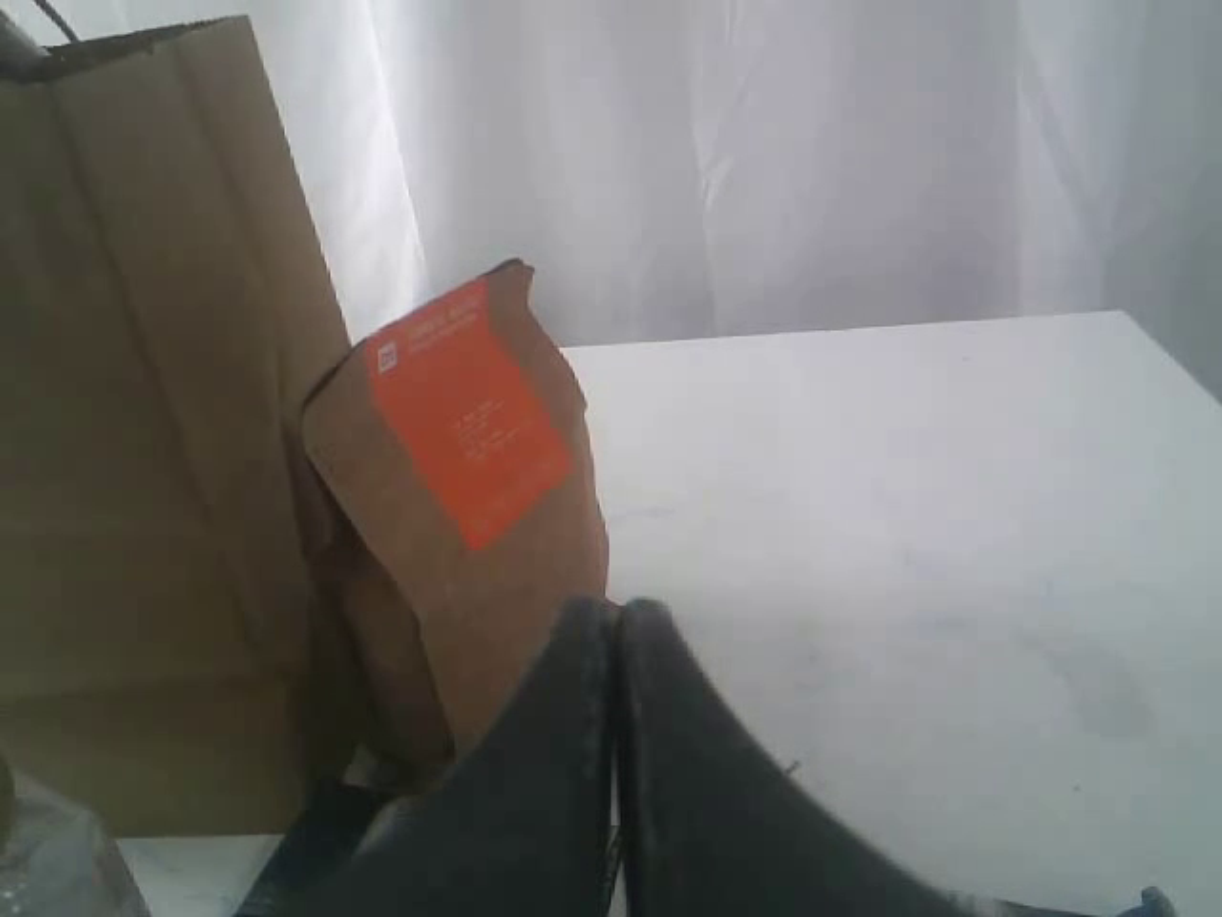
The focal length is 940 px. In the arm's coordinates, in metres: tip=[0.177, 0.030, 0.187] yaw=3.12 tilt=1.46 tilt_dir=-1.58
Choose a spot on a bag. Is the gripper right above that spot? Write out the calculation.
Bag: at (447, 440)
Where the gripper would land: below the image
Gap right in the image ≈ -0.067 m
Gap up in the image ≈ 0.204 m
Image right, in the arm's axes = (cos(yaw), sin(yaw)) = (cos(3.12), sin(3.12)) = (-1.000, 0.022)
Image up, in the arm's axes = (-sin(yaw), cos(yaw)) = (-0.022, -1.000)
Move = gap right × image right + gap up × image up = -0.067 × (-1.000, 0.022) + 0.204 × (-0.022, -1.000) = (0.063, -0.205) m
Target = tip + move = (0.177, 0.030) + (0.063, -0.205) = (0.240, -0.175) m
Distance to move = √(0.063² + (-0.205)²) = 0.214 m
Lined up (within 0.02 m)? 0.214 ≥ 0.02, so no
